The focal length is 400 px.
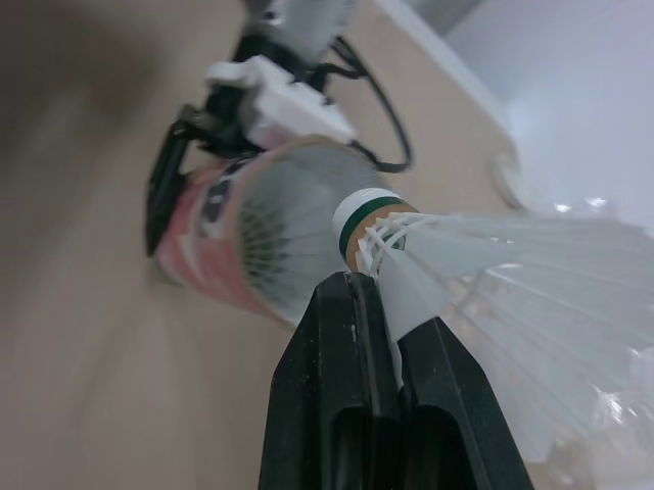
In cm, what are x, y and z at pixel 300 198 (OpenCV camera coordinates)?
(-1.1, -1.9, 16.1)

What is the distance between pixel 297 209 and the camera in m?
0.161

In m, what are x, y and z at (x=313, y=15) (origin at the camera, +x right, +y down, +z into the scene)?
(-0.009, -0.131, 0.226)

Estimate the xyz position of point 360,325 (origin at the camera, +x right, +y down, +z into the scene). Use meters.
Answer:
(0.005, 0.014, 0.068)

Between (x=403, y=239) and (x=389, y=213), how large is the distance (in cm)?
1.2

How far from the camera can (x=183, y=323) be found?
0.239m

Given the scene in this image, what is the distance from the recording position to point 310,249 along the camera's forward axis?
159mm

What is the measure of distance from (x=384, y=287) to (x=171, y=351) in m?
0.189

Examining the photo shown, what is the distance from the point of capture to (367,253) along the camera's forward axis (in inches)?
3.79

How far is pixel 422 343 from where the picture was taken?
0.066 metres

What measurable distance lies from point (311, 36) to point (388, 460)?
23.1cm

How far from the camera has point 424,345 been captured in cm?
6.6

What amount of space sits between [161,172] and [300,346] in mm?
172

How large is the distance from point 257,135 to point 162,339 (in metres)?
0.127

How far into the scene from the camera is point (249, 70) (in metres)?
0.207

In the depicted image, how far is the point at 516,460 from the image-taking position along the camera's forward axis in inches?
2.15

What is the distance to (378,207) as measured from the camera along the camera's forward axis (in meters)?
0.107
